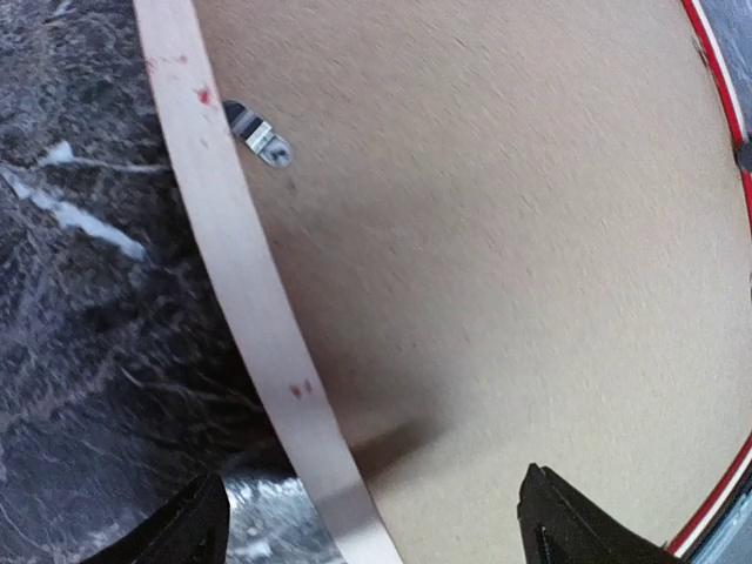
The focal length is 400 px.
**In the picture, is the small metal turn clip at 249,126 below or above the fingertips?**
In the picture, the small metal turn clip at 249,126 is above the fingertips.

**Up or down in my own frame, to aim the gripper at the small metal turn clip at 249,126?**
Shift up.

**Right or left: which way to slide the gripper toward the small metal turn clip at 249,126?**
Left, no doubt.

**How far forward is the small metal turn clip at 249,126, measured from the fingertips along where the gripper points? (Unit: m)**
0.047m along the approach axis.

